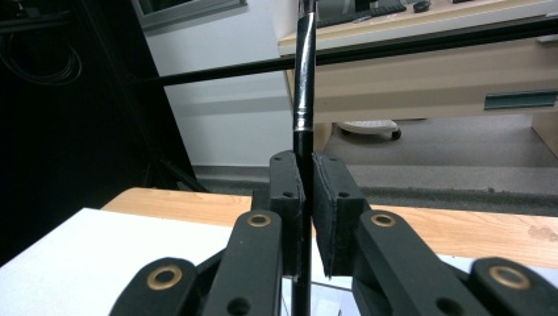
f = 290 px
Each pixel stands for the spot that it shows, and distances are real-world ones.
How much is the distance from the spot at <462, 95> to the spot at <244, 162>? A rough figure will do. Say it as you would aloud. one hundred twelve centimetres
What's the camera's distance to the spot at <462, 95>? A rough figure will do. Say it as you would aloud. one hundred twelve centimetres
Distance of the spot at <433, 20> relative to the spot at <180, 125>? A rough figure will do. Say it as you would aloud. one hundred thirty-seven centimetres
Can you measure the spot at <169, 63> to the spot at <99, 52>? A rough figure will do. Say it as you would aloud. thirty-three centimetres
From where this photo was taken, how far away is the spot at <169, 63>? A rough figure will do. Say it as you would aloud. one hundred fifty centimetres
What's the z-distance of the spot at <99, 52> from the camera? A rough figure will do. Say it as you would aloud. one hundred twenty-five centimetres
The spot at <433, 20> is less than 60 centimetres from camera, true? Return a boolean. false
